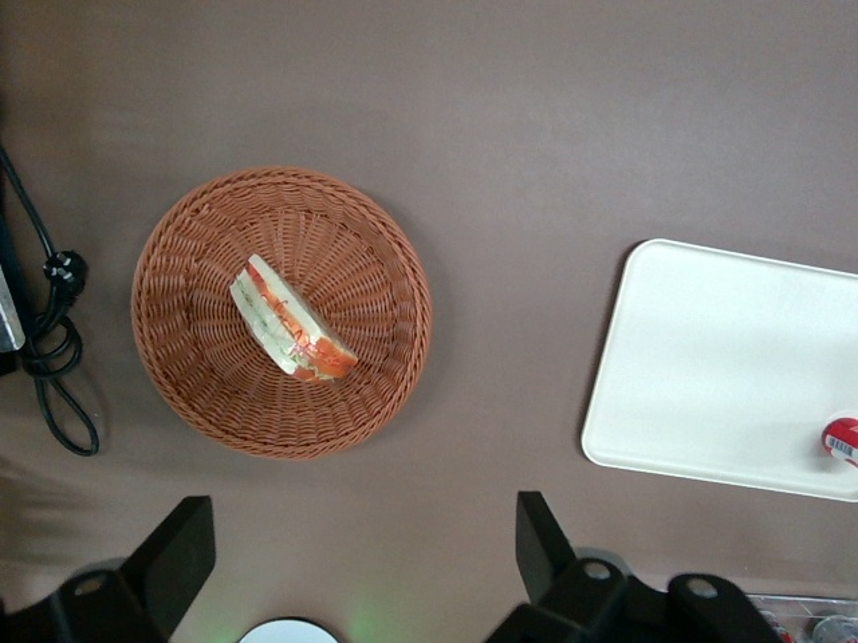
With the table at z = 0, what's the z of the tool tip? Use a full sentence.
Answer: The tool tip's height over the table is 0.407 metres.
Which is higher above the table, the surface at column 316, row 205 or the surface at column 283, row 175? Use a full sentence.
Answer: Of the surface at column 316, row 205 and the surface at column 283, row 175, the surface at column 283, row 175 is higher.
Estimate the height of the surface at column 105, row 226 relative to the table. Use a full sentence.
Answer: Relative to the table, the height of the surface at column 105, row 226 is 0.000 metres.
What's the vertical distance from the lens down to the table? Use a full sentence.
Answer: The camera is 0.554 metres above the table.
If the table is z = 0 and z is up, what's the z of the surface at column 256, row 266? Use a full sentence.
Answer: Relative to the table, the height of the surface at column 256, row 266 is 0.043 metres.
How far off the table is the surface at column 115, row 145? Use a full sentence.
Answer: Relative to the table, the height of the surface at column 115, row 145 is 0.000 metres.
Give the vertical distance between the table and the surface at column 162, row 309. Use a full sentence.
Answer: Relative to the table, the height of the surface at column 162, row 309 is 0.041 metres.
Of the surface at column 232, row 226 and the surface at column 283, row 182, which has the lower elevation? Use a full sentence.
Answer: Of the surface at column 232, row 226 and the surface at column 283, row 182, the surface at column 232, row 226 is lower.
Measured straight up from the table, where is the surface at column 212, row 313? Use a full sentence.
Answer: Measured up from the table, the surface at column 212, row 313 is at 0.018 metres.
